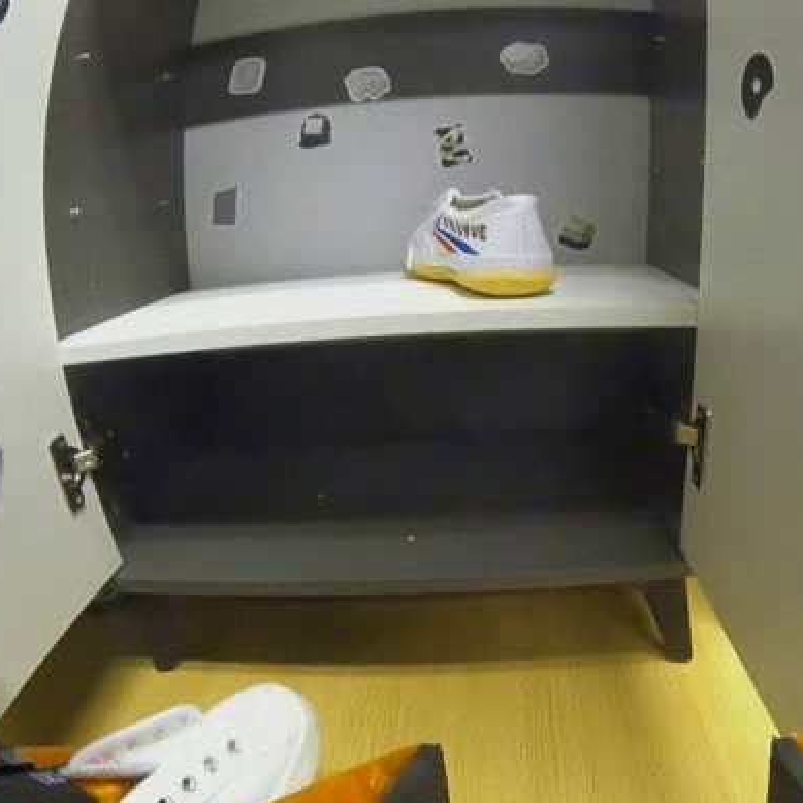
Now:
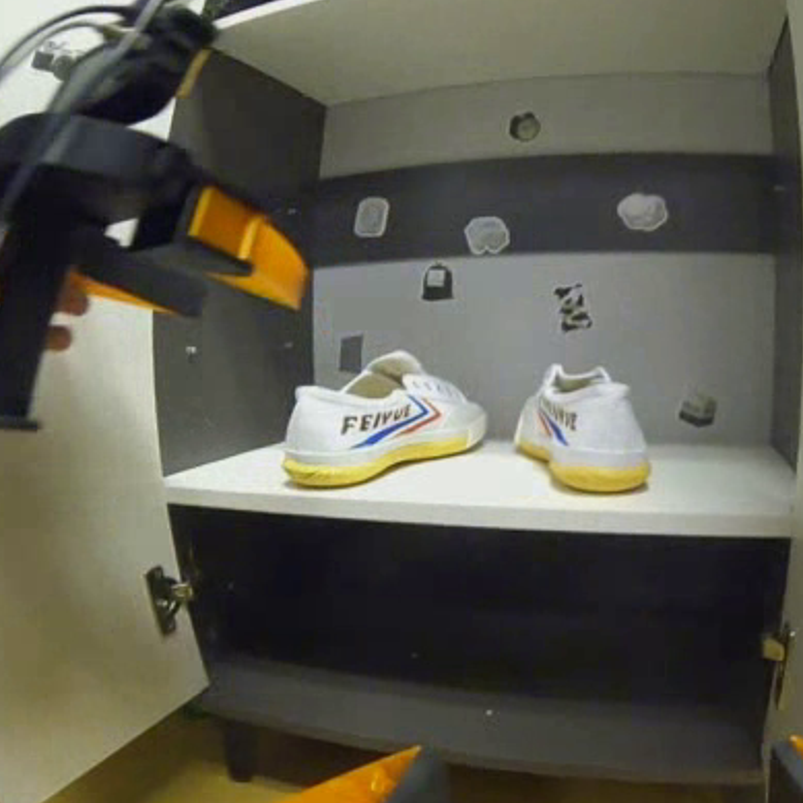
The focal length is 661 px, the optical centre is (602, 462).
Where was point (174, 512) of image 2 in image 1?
[71, 375]
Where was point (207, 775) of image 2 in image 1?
[132, 669]
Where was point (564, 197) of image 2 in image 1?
[446, 47]
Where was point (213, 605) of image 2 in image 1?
[117, 473]
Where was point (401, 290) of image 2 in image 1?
[277, 139]
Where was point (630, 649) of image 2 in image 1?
[530, 472]
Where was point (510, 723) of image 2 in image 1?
[434, 547]
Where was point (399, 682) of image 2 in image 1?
[312, 526]
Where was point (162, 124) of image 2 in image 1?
out of view
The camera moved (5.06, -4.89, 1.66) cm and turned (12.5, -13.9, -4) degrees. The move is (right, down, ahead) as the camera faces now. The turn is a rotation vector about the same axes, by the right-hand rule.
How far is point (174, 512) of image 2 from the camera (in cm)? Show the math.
Match in image 1: (71, 375)
Lens distortion: too large to triangulate
Depth ≈ 45.1 cm
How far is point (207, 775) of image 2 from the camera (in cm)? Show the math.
Match in image 1: (132, 669)
Lens distortion: too large to triangulate
Depth ≈ 49.4 cm
